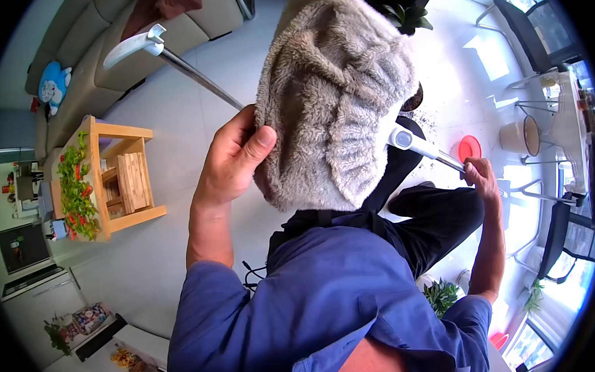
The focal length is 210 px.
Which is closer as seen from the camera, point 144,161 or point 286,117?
point 286,117

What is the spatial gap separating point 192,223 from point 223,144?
0.14 m

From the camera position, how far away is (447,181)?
82.6 centimetres

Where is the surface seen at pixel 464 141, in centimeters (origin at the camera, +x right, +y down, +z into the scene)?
(79.5, -20.0, 71.7)

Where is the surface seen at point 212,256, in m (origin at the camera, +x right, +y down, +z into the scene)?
(-0.141, 0.120, 0.311)

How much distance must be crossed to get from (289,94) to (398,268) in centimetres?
33.6

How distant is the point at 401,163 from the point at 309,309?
1.124 ft

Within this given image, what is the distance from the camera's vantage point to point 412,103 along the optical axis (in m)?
0.76

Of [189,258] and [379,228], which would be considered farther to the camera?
[379,228]

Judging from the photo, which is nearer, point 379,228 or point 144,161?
point 379,228

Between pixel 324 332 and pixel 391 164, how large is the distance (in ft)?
1.10

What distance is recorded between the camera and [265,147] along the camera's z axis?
196 millimetres

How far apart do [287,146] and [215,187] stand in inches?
3.47

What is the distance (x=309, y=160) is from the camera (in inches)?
8.09

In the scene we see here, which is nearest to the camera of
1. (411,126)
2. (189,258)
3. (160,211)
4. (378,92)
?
(378,92)

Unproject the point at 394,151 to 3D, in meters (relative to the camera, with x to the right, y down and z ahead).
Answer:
(0.188, -0.066, 0.365)

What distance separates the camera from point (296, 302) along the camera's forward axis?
227 mm

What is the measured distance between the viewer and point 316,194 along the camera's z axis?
0.785ft

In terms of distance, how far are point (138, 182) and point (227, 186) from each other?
1.03m

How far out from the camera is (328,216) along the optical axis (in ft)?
1.55

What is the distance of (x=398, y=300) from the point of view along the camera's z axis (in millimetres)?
230

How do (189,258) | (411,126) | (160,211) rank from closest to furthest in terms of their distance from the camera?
(189,258) < (411,126) < (160,211)

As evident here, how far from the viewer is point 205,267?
28.3 cm
